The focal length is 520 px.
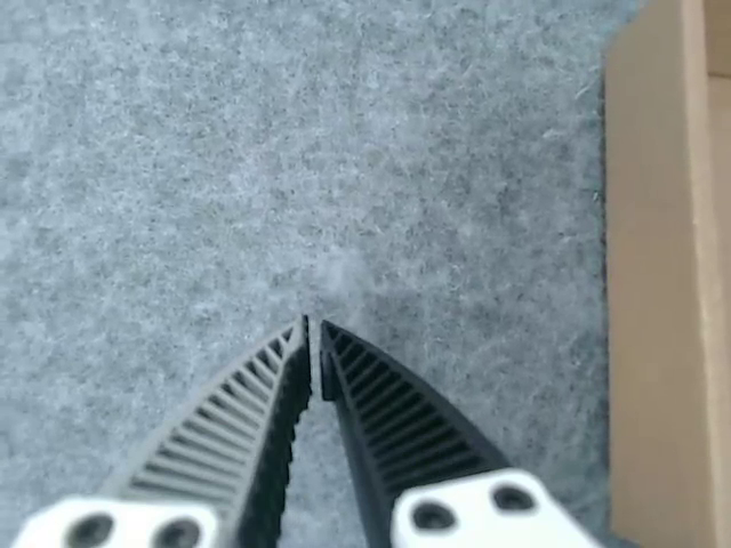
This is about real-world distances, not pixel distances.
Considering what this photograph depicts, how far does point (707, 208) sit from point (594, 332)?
56 millimetres

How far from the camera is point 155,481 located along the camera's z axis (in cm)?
8.0

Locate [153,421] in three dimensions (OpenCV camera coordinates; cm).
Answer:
(-5.8, 4.3, 14.9)

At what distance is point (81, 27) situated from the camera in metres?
0.16

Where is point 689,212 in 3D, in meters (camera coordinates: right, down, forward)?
(0.078, -0.014, 0.121)

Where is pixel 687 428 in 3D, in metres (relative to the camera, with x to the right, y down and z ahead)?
(0.075, 0.036, 0.117)

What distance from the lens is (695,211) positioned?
4.71 inches

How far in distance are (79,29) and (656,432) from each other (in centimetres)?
20.1

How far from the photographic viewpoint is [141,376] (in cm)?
15.0

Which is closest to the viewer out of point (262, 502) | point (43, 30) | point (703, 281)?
point (262, 502)

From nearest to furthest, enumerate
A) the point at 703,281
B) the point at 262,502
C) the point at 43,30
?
the point at 262,502 < the point at 703,281 < the point at 43,30

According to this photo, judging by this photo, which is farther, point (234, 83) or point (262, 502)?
point (234, 83)

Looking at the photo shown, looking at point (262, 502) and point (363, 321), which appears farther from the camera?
point (363, 321)

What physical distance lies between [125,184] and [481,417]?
0.13m

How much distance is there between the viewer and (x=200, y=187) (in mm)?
161

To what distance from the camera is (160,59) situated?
16.4 cm

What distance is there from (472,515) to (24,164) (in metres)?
0.16

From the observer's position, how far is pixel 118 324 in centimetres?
15.2

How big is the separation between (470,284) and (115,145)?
0.387ft

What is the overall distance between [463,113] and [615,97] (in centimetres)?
4.6

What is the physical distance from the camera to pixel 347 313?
0.16 meters

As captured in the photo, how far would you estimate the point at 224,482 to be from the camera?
81 mm
